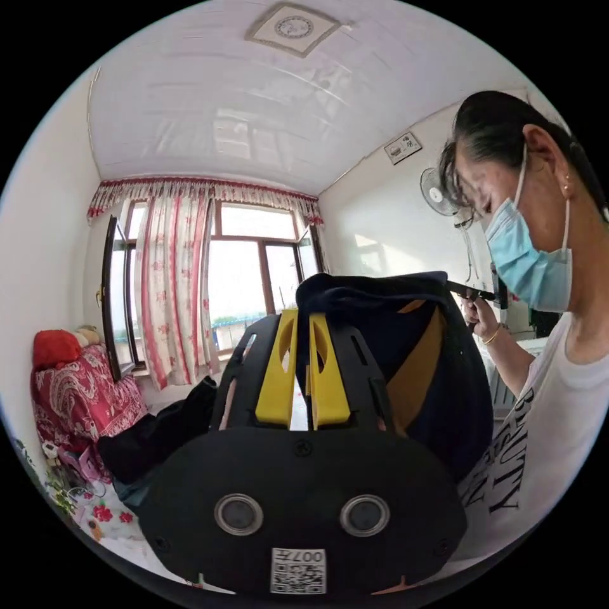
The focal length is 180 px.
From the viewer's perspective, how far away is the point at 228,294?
8.039ft

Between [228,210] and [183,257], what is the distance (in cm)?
105.5

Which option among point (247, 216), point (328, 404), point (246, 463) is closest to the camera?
point (246, 463)

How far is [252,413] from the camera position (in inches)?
2.43

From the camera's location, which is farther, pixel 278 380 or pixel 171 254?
pixel 171 254

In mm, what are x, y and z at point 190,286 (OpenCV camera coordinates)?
(-1538, -315, 2057)

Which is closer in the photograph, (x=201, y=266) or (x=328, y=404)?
(x=328, y=404)

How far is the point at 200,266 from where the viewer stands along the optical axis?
82.88 inches

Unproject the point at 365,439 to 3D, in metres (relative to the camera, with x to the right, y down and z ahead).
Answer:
(0.019, 0.043, 0.048)

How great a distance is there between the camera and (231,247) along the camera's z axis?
8.127ft

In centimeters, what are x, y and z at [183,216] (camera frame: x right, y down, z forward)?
(-173.9, -132.6, 195.3)

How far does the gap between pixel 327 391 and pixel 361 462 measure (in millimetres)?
33

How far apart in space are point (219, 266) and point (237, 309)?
69.1 cm

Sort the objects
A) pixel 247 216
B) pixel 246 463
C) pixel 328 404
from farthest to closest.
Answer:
pixel 247 216 > pixel 328 404 > pixel 246 463

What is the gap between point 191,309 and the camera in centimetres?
205.2

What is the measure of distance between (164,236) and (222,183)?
123.2cm

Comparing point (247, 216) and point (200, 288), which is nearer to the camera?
point (200, 288)

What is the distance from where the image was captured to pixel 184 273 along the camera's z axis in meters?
2.011

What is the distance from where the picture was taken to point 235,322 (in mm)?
2490

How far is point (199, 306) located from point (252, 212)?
1.780m

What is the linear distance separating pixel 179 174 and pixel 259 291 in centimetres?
230.9

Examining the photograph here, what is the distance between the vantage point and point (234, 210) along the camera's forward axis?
8.188 ft

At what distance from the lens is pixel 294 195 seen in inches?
114.98
